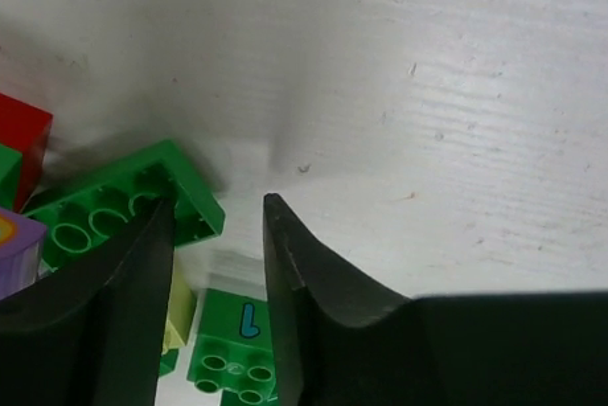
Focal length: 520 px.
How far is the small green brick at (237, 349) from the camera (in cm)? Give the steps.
True span: about 3.4 cm
Edge pixels: (228, 390), (250, 298)
Span in pixels = sqrt((250 - 228)^2 + (390 - 298)^2) = 95 px
Depth = focal length * true span / span in pixels = 520 * 3.4 / 95 = 18.6 cm
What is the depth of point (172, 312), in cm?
17.3
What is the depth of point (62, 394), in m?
0.060
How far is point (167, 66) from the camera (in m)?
0.137
